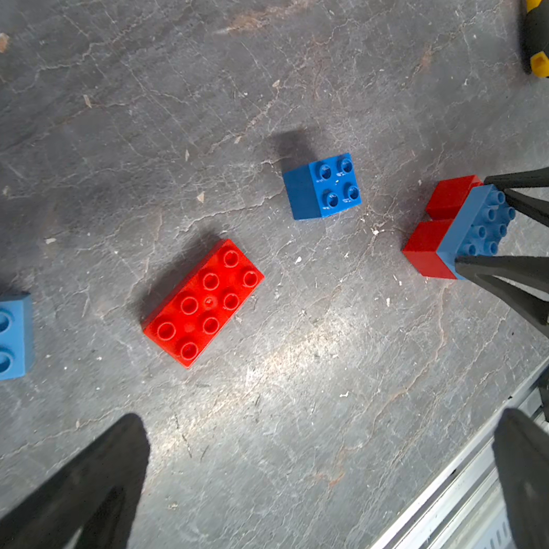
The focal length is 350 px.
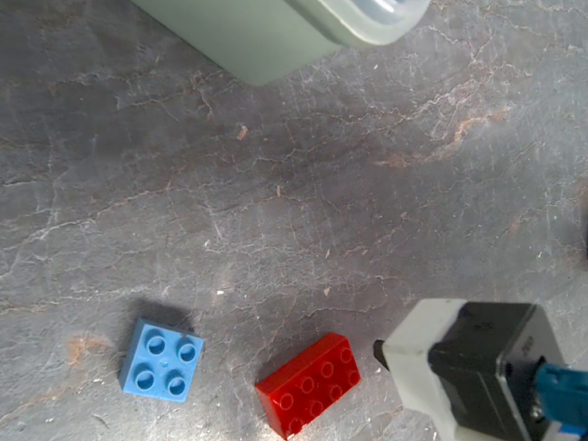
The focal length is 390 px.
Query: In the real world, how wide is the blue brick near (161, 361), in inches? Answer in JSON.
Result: {"result_in": 1.3}
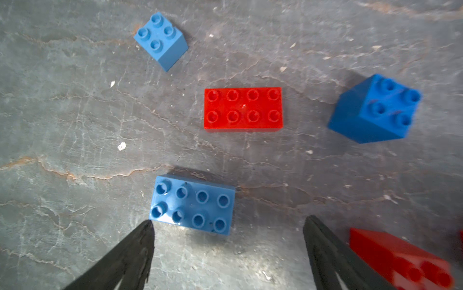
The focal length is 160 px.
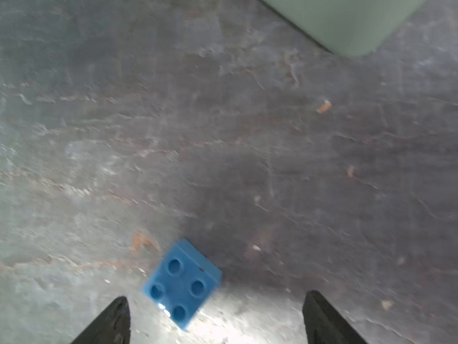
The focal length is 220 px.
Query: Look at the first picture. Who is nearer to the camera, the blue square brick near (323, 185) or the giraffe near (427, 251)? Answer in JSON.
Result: {"result": "blue square brick"}
